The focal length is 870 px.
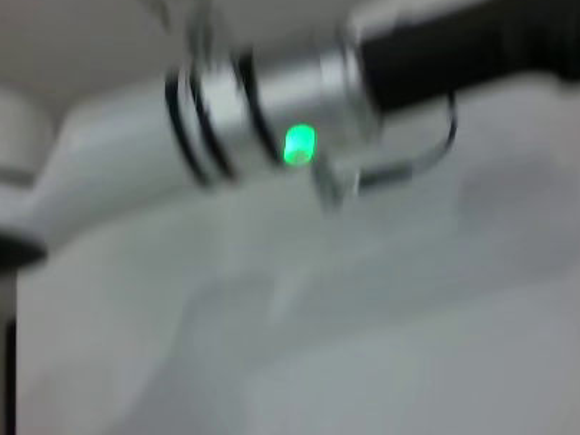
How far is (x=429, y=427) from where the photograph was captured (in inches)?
14.83

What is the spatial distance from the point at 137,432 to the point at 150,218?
19.7 centimetres

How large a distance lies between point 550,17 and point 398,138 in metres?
0.241

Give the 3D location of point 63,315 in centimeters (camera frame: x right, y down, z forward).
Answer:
(-14.8, 6.4, 56.9)

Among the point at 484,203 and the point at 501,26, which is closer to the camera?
the point at 501,26

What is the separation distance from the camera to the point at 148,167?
371 mm

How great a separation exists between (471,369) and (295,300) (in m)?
0.121

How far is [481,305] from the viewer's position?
0.419 meters

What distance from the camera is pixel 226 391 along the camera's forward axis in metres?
0.448

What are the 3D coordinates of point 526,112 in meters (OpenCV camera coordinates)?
(0.141, -0.062, 0.523)

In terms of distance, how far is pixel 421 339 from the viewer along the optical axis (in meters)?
0.418

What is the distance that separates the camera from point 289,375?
437 mm

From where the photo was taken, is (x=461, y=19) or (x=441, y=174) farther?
(x=441, y=174)

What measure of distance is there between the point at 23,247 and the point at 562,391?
23.4 centimetres

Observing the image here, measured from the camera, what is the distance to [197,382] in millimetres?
463

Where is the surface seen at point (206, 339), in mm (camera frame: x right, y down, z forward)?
(-47, 69, 487)

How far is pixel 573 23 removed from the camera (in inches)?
12.45

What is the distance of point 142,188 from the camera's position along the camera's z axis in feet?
1.241

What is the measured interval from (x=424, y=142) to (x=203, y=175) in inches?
8.38

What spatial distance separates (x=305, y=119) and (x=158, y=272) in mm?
237

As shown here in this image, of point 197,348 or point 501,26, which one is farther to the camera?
point 197,348
